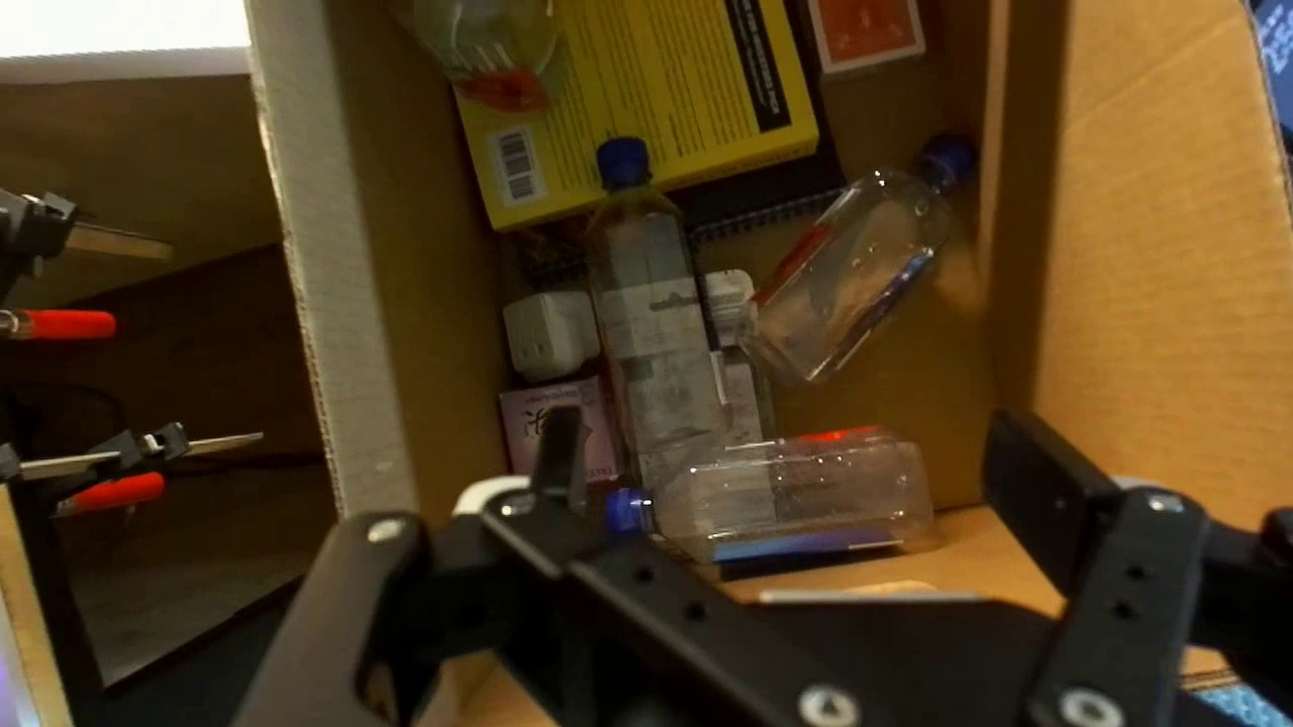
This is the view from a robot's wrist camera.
(1) For someone opposite the camera, to bring the bottle located at (864, 253) closer to the blue cap located at (621, 154), should I say move it to your right or left?
Solution: right
(2) If a sideways scanning beam hits the blue cap located at (621, 154) after the bottle located at (864, 253), is it travelling toward the right or left?
Solution: left
(3) If a gripper is opened to exactly fit the blue cap located at (621, 154) and then used on the bottle located at (864, 253), would the opening be too wide or too narrow?
Solution: too narrow
(4) If the arm's fingers were set just wide enough for the blue cap located at (621, 154), would they be too narrow for the bottle located at (864, 253)?
Solution: yes
